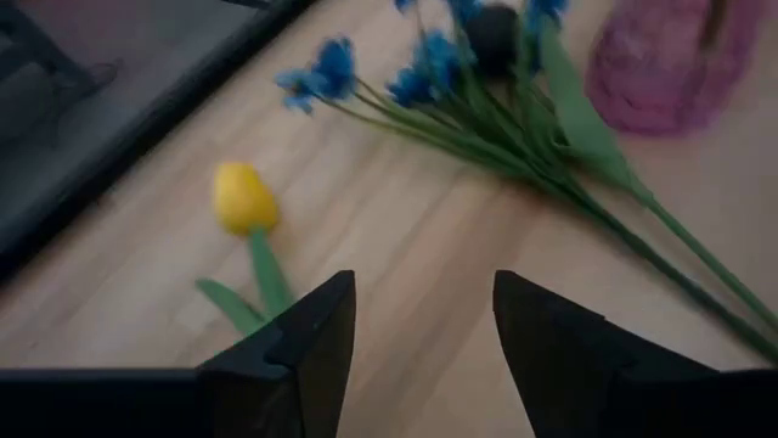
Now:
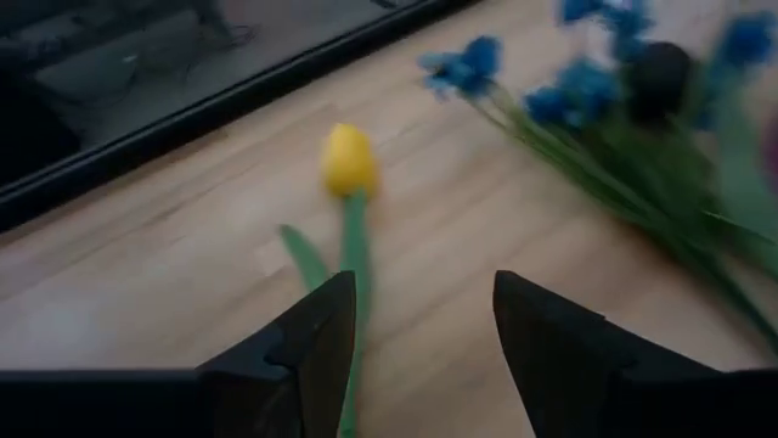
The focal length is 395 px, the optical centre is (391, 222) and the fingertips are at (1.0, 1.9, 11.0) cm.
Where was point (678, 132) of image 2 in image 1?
[520, 79]
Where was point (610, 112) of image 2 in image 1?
[463, 77]
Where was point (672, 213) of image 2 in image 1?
[531, 158]
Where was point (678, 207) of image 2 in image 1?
[536, 150]
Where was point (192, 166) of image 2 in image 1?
[87, 245]
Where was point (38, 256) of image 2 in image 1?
out of view
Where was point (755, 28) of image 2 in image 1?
out of view
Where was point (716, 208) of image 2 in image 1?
[565, 141]
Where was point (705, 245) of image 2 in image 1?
[563, 176]
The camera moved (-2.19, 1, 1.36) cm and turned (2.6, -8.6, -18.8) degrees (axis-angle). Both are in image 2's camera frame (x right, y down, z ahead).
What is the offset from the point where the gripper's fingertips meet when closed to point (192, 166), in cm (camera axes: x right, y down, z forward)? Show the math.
Same point in image 1: (87, 245)
Lens distortion: small, but the parallax is too slight for a reliable depth
Estimated depth ≈ 28.1 cm
Right of the camera = (x - centre x) * depth / focal length = (192 - 391) * 28.1 / 395 = -14.2 cm
Down from the camera = (y - centre y) * depth / focal length = (166 - 222) * 28.1 / 395 = -4.0 cm
From the fingertips = (right, down, depth) - fingertips = (-14.2, -4.0, 28.1) - (1.0, 1.9, 11.0) = (-15.2, -5.9, 17.1) cm
Is that point where the fingertips would close? no
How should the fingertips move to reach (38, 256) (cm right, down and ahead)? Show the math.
Same point in image 1: out of view, so can't triangulate
Estimated depth ≈ 24.6 cm
Right of the camera ≈ -22.3 cm
Down from the camera ≈ 2.1 cm
From the fingertips = (right, down, depth) - fingertips = (-22.3, 2.1, 24.6) - (1.0, 1.9, 11.0) = (-23.3, 0.2, 13.6) cm
Is that point where the fingertips would close? no
